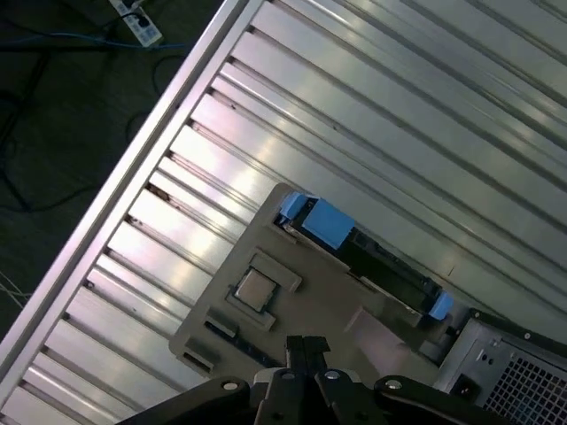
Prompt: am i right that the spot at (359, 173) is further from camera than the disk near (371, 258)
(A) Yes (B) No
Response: (A)

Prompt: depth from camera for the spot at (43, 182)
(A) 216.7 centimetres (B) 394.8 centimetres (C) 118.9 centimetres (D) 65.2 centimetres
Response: (C)

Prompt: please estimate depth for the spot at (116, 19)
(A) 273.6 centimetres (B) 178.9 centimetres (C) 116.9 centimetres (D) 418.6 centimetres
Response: (C)

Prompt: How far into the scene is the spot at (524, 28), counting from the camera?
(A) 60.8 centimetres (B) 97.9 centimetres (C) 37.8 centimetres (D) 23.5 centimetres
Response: (C)

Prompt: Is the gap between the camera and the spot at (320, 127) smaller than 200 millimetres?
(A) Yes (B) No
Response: (B)

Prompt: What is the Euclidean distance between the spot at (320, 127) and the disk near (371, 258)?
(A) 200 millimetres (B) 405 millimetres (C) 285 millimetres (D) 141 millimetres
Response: (A)

